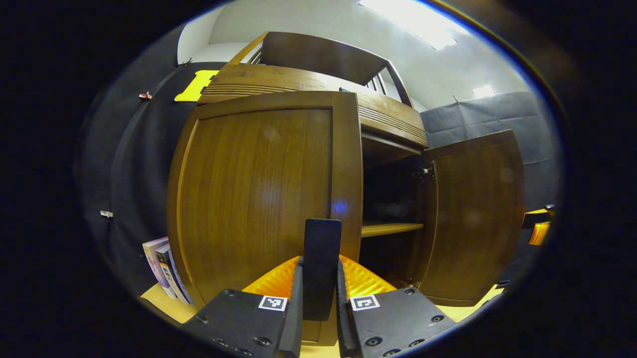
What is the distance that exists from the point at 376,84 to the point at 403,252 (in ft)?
2.792

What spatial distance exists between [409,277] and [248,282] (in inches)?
17.82

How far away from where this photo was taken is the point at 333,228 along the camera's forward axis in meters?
0.127

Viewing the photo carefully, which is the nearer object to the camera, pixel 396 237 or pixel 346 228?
pixel 346 228

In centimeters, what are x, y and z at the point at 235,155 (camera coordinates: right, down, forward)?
(-10.1, -3.7, 18.0)

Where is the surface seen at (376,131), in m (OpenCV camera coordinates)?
(0.134, -0.126, 0.317)

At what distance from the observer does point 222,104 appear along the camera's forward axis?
19.2 centimetres

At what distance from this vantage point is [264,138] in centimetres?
18.3

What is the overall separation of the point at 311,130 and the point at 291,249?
160mm

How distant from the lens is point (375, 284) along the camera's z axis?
3.16 inches

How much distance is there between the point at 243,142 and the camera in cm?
18.3

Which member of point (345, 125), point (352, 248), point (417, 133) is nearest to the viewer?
point (352, 248)

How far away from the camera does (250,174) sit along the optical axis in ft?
0.579

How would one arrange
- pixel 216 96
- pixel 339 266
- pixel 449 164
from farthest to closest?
1. pixel 449 164
2. pixel 216 96
3. pixel 339 266

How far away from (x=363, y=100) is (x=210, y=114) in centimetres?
32.2

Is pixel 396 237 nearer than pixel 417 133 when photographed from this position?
No

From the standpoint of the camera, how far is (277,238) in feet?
0.537

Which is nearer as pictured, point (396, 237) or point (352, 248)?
point (352, 248)

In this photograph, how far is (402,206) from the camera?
0.443m

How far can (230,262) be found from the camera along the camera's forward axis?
0.513ft

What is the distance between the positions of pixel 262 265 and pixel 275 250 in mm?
30

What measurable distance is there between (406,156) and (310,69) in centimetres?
67.1

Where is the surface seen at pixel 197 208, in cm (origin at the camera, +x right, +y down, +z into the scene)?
(-16.0, 4.1, 17.0)
